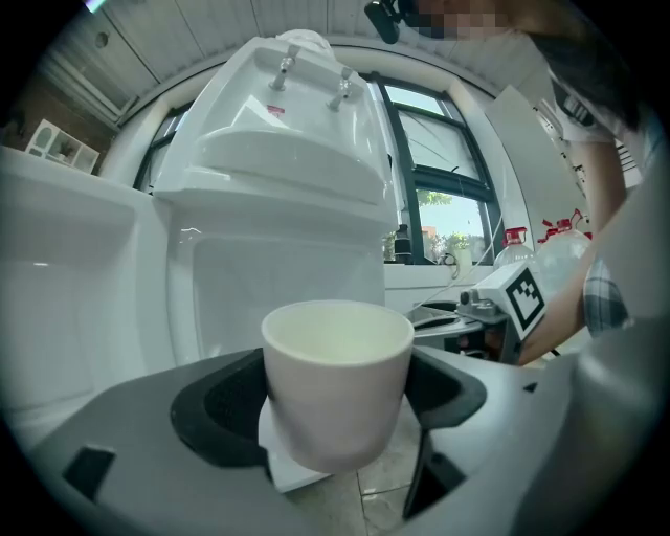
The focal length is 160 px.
**How far do you reckon the spot at pixel (411, 209) is from the cup seen at (338, 383)?
A) 42.3 in
B) 20.0 in**
A

**Estimate the distance between the camera and the spot at pixel (459, 177).
A) 21.6 in
B) 67.5 in
C) 38.2 in**
C

**Distance of the spot at pixel (422, 225) from the lens?
A) 8.8 in
B) 23.6 in
C) 38.7 in
D) 14.4 in**
C

**What distance is the spot at pixel (411, 209) from the camera at?
A) 35.7 in
B) 67.2 in**
A

**If you measured straight from the spot at pixel (421, 215) to the spot at pixel (459, 177) with a ruler, what would you get?
A) 10.8 in
B) 21.3 in**
B

